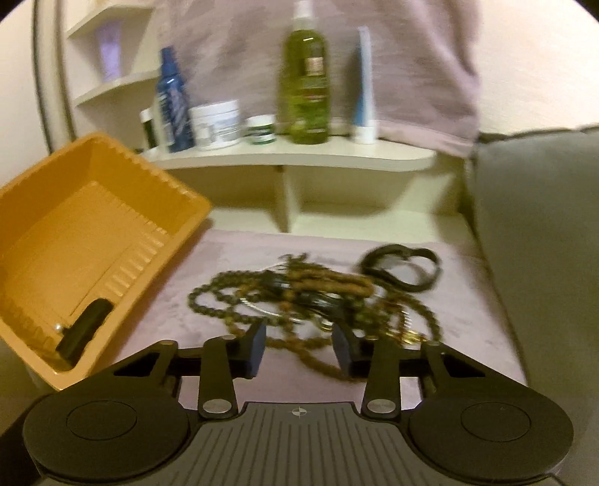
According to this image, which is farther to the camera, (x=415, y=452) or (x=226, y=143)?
(x=226, y=143)

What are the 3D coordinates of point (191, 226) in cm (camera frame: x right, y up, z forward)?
(-11.7, 3.4, 29.3)

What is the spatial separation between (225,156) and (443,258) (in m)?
0.267

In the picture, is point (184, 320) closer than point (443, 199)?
Yes

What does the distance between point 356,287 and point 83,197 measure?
0.359m

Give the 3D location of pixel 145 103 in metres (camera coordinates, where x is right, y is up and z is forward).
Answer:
(-0.252, 0.257, 0.366)

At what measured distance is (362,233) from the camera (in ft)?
1.094

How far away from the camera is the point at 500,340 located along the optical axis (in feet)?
0.599

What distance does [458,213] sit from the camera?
1.184 feet

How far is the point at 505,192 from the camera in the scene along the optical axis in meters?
0.207

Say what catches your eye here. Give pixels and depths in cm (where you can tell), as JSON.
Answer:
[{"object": "tray", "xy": [86, 239], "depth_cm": 26.6}, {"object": "black band", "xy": [400, 265]}, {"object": "grey cushion", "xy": [535, 232], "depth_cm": 16.4}]

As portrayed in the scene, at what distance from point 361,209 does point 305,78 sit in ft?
0.639

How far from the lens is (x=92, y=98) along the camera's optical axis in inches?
12.03

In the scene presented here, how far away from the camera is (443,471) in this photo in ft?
0.113

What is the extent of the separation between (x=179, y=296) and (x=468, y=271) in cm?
29.4

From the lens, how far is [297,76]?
259 mm

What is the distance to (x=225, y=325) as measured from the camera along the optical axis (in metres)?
0.223

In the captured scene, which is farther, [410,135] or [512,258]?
[410,135]
